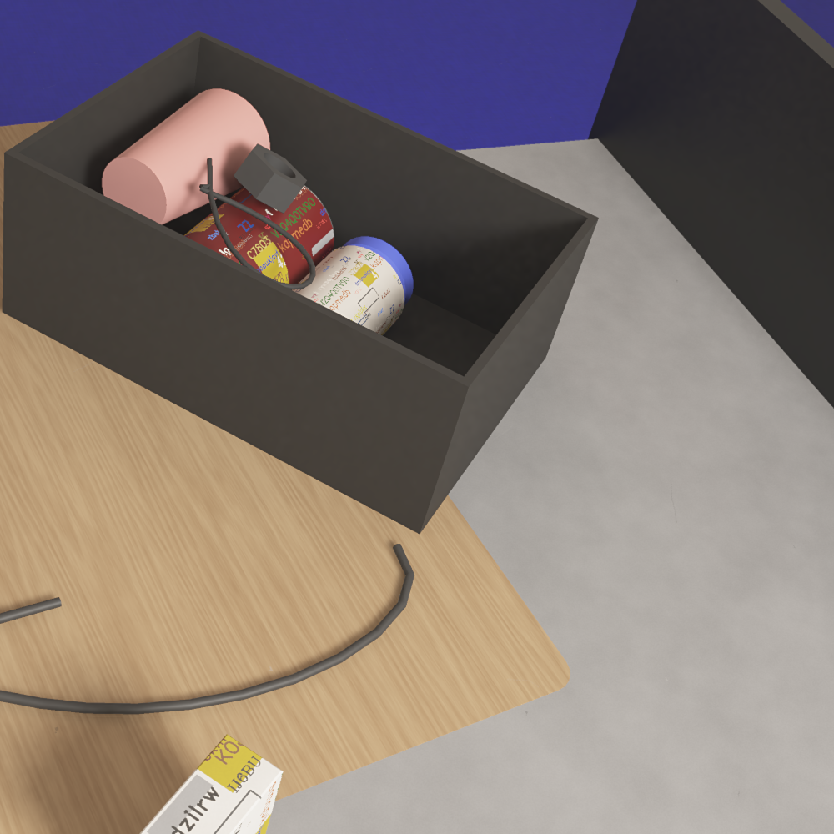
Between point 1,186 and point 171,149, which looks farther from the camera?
point 1,186

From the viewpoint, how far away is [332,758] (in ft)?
2.238

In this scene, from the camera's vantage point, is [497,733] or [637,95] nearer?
[497,733]

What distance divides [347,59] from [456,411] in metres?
1.902

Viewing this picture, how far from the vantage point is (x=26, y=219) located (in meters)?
0.801

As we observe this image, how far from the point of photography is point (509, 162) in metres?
1.114

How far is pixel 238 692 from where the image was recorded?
69.2 centimetres

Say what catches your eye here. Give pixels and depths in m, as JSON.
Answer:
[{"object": "cup", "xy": [183, 155], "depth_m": 0.841}]

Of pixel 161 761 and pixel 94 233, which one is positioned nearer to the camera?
pixel 161 761

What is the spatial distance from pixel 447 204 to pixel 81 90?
152.3cm

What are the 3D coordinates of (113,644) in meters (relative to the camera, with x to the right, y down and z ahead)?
(-0.156, 0.117, 0.702)

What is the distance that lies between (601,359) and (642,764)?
1.068 feet

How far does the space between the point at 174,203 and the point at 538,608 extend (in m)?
0.328

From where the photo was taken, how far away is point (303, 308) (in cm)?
74.2

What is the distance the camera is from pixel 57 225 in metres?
0.792

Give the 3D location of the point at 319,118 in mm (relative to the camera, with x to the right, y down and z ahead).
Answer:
(-65, -198, 910)

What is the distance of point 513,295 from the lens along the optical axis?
92.0 cm

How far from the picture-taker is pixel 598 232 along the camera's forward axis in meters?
1.069
